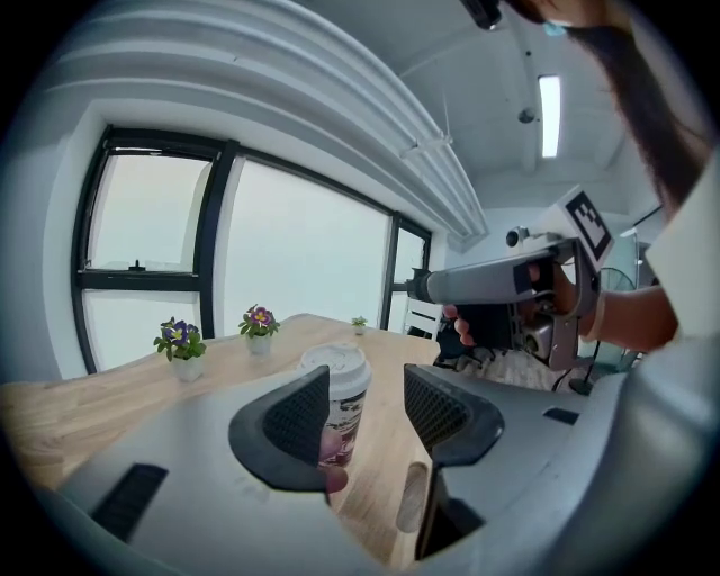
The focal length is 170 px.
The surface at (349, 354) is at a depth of 19.2 cm.
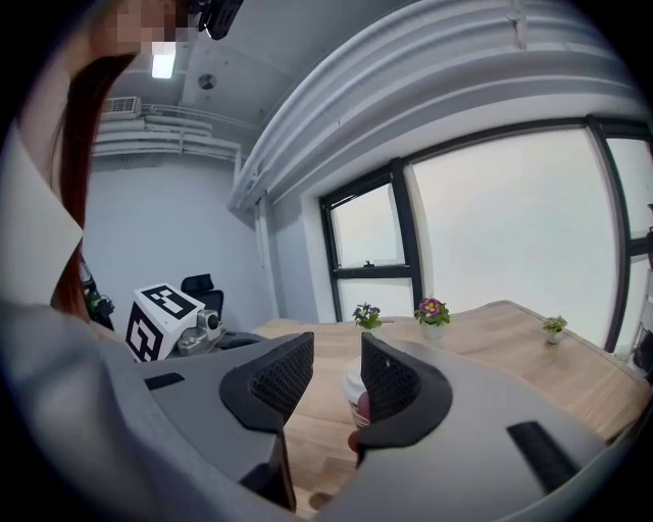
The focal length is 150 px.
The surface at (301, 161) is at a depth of 130.3 cm.
